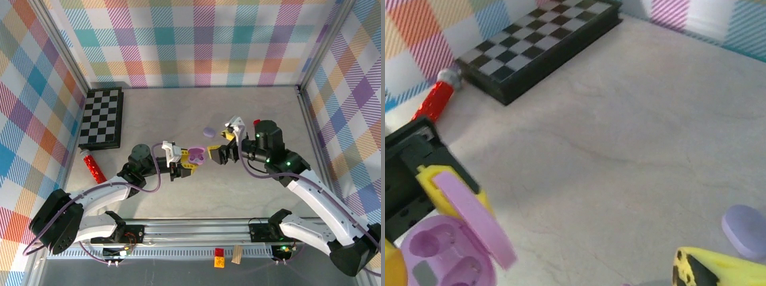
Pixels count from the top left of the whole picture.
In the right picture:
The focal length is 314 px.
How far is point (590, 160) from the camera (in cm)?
47.7
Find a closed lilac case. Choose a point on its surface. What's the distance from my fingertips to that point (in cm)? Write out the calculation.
Where the fingertips would meet: at (539, 264), depth ≈ 9.3 cm
Closed lilac case: at (750, 231), depth ≈ 33.4 cm
Forward = object depth - fingertip depth = 33.4 - 9.3 = 24.1 cm
Right of the fingertips ≈ 23.2 cm
Down from the fingertips ≈ 5.6 cm
Straight-line distance = √(forward² + right² + down²) = √(24.1² + 23.2² + 5.6²) = 33.9 cm
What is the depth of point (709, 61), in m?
0.564
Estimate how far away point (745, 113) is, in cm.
47.1
